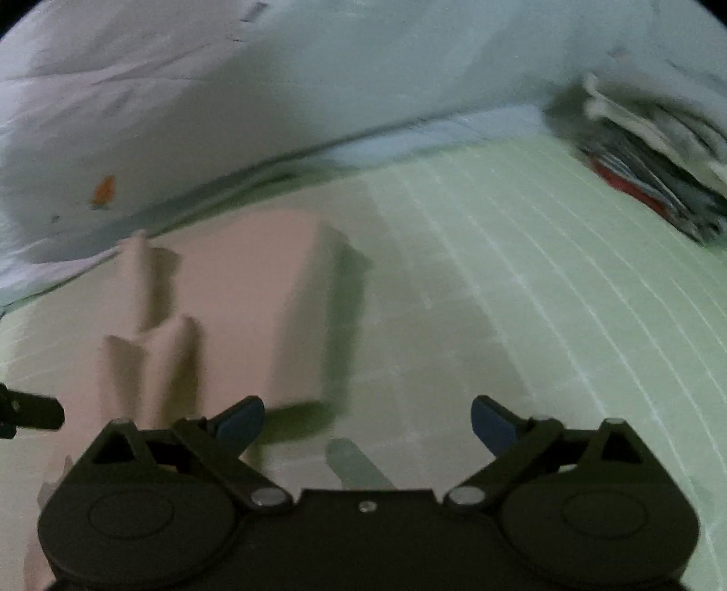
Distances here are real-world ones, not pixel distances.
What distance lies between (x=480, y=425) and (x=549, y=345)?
112 mm

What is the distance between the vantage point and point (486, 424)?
112 mm

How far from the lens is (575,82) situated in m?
0.366

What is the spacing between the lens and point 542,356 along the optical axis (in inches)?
7.64

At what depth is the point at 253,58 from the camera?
0.261 m

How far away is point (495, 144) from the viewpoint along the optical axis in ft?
1.382

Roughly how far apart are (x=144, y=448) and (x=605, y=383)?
228 mm

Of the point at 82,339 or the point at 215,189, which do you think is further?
the point at 215,189

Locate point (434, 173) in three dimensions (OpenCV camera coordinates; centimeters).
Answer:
(7.4, -17.1, 37.3)

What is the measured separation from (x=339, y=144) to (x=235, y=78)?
0.160m

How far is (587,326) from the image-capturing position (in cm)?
20.2

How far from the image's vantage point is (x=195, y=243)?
341mm

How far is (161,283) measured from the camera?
0.959 feet

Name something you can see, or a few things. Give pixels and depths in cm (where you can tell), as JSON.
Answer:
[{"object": "garment", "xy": [246, 300]}, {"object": "sheet", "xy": [523, 282], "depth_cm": 23.8}]

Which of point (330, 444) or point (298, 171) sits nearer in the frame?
point (330, 444)

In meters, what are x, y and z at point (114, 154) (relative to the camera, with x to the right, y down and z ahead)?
(-0.307, -0.195, 0.285)

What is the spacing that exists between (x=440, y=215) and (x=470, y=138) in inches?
8.34

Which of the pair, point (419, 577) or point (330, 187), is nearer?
point (419, 577)
